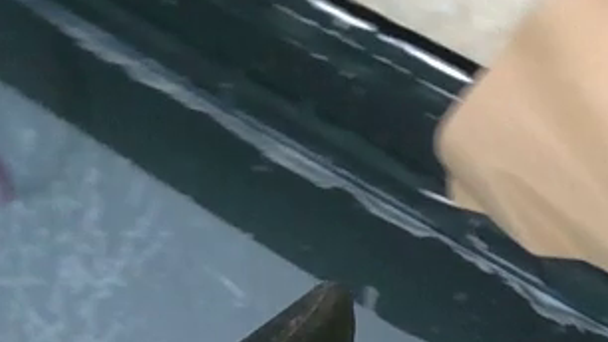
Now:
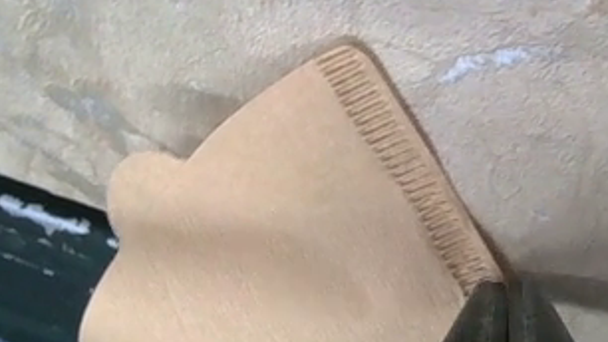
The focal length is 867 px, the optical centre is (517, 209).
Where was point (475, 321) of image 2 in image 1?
on the gripper
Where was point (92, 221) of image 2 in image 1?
[374, 24]
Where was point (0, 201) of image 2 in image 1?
out of view
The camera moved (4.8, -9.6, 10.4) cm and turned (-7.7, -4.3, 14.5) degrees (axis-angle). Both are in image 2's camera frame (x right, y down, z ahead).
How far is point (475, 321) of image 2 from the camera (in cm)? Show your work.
Same point in image 1: it moves with the camera, so can't triangulate
Estimated depth ≈ 12.1 cm
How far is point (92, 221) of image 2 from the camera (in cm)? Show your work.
Same point in image 1: (374, 24)
Lens distortion: small
With the camera's turn undone = (374, 24) rotated by (7.7, 4.3, -14.5) degrees = (378, -63)
Parallax in x = 378 - 92 = 286 px
Pixels from centre = 378 - 517 = -139 px
Depth = (focal length × move right - pixels from centre × move ahead) / parallax = (867 × 4.8 - (-139) × 10.4) / 286 = (4161.6 - (-1445.6)) / 286 = 5607.2 / 286 = 19.6 cm
